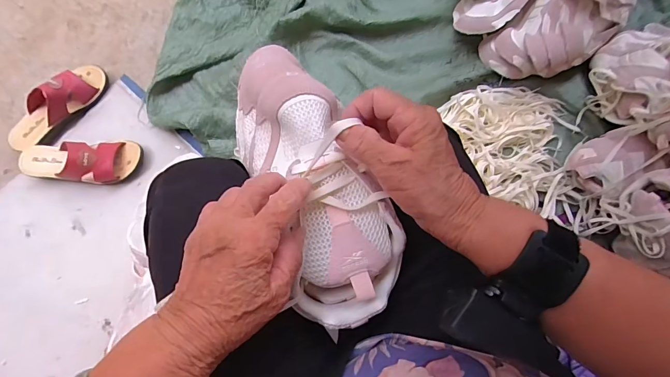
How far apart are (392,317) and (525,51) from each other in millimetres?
631

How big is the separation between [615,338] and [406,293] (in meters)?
0.163

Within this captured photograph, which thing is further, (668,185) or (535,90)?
(535,90)

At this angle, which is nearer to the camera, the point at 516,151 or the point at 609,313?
the point at 609,313

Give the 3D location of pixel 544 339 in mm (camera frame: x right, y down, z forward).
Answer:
(137, 98, 240)

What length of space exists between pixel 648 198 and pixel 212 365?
0.717m

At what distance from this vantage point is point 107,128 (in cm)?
77.3

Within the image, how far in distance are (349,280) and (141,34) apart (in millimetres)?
820

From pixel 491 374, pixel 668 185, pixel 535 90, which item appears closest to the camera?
pixel 491 374

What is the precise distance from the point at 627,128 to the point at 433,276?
0.588 metres

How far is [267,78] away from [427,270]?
23.0cm

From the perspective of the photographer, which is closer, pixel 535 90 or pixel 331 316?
pixel 331 316

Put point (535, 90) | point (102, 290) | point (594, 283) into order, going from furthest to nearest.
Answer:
point (535, 90) → point (102, 290) → point (594, 283)

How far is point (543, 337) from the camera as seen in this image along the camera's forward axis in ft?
0.786

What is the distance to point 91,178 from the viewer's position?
72.1cm

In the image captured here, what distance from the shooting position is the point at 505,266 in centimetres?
23.2

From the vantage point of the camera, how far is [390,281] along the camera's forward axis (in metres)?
0.320

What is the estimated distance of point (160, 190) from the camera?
0.327m

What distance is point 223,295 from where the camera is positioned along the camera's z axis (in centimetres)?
22.1

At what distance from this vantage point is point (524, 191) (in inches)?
28.75

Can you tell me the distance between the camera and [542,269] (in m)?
0.224

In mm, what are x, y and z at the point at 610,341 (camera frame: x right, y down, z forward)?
(169, 94, 226)

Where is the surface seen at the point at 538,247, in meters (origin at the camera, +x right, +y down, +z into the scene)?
(0.123, 0.036, 0.222)
